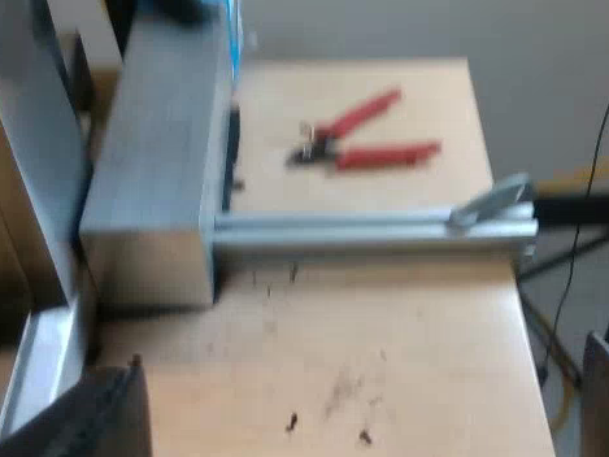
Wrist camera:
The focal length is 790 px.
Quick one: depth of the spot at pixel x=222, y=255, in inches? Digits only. 23.4
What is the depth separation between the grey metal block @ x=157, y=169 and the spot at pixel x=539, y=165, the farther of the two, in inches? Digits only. 38.1
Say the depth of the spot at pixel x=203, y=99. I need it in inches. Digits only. 24.4
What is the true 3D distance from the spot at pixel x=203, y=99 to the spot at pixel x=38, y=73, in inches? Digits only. 6.1
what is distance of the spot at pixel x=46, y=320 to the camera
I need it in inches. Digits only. 20.1
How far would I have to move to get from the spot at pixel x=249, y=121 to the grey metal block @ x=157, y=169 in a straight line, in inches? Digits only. 7.6
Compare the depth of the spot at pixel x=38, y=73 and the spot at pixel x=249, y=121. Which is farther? spot at pixel x=249, y=121
